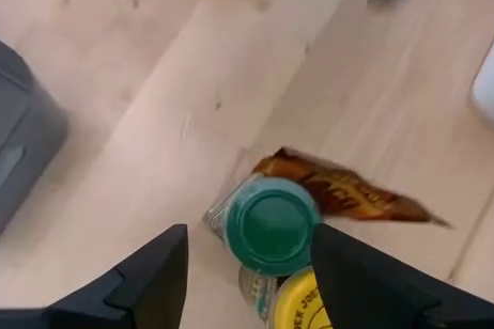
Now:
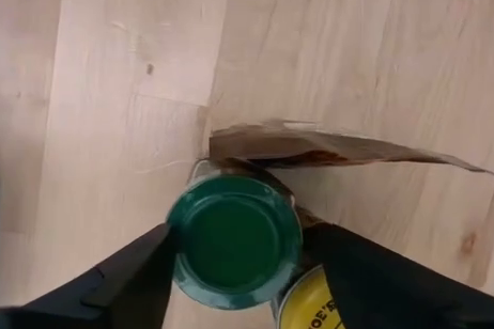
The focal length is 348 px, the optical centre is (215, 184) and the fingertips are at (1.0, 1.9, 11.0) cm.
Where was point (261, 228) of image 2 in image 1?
[291, 216]
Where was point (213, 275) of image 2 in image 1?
[254, 245]
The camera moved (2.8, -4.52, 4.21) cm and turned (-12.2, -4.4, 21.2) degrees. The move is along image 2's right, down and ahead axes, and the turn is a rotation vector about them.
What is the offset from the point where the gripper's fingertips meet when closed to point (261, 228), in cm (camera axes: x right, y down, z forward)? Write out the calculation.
In image 1: (291, 216)
Lens distortion: small
With the camera's turn undone = (291, 216) rotated by (12.2, 4.4, -21.2) degrees = (313, 107)
Parallax in y = 107 - 228 = -121 px
Pixels from centre = 107 - 184 = -77 px
Depth = (focal length × move down - pixels from centre × move ahead) / parallax = (348 × (-4.52) - (-77) × 4.21) / (-121) = (-1572.96 - (-324.17)) / (-121) = -1248.79 / (-121) = 10.3 cm
Right of the camera = (x - centre x) × depth / focal length = (261 - 215) × 10.3 / 348 = 1.4 cm
Down from the camera = (y - centre y) × depth / focal length = (228 - 184) × 10.3 / 348 = 1.3 cm
From the fingertips = (right, down, depth) - fingertips = (1.4, 1.3, 10.3) - (1.0, 1.9, 11.0) = (0.4, -0.6, -0.7) cm
Between the fingers? yes
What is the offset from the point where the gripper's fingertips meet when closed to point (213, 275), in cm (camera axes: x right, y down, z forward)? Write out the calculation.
In image 1: (254, 245)
Lens distortion: small
With the camera's turn undone = (254, 245) rotated by (12.2, 4.4, -21.2) degrees = (286, 149)
Parallax in y = 149 - 275 = -126 px
Pixels from centre = 149 - 184 = -35 px
Depth = (focal length × move down - pixels from centre × move ahead) / parallax = (348 × (-4.52) - (-35) × 4.21) / (-126) = (-1572.96 - (-147.35)) / (-126) = -1425.61 / (-126) = 11.3 cm
Right of the camera = (x - centre x) × depth / focal length = (213 - 215) × 11.3 / 348 = -0.1 cm
Down from the camera = (y - centre y) × depth / focal length = (275 - 184) × 11.3 / 348 = 3.0 cm
From the fingertips = (right, down, depth) - fingertips = (-0.1, 3.0, 11.3) - (1.0, 1.9, 11.0) = (-1.1, 1.1, 0.3) cm
Between the fingers? maybe
